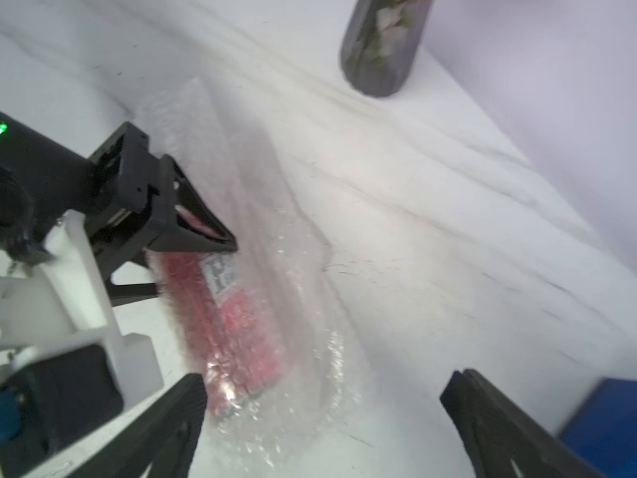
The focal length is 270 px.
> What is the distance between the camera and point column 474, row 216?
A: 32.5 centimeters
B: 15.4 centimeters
A: 32.5 centimeters
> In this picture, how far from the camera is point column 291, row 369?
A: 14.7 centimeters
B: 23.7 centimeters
B: 23.7 centimeters
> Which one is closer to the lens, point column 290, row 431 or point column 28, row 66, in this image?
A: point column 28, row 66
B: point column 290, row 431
B: point column 290, row 431
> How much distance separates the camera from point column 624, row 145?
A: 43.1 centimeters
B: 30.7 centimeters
B: 30.7 centimeters
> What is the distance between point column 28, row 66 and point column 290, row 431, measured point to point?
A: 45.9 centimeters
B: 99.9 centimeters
A: 45.9 centimeters
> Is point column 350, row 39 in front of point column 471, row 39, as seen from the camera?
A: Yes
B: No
A: Yes
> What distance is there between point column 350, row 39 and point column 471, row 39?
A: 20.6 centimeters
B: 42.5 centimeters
A: 20.6 centimeters
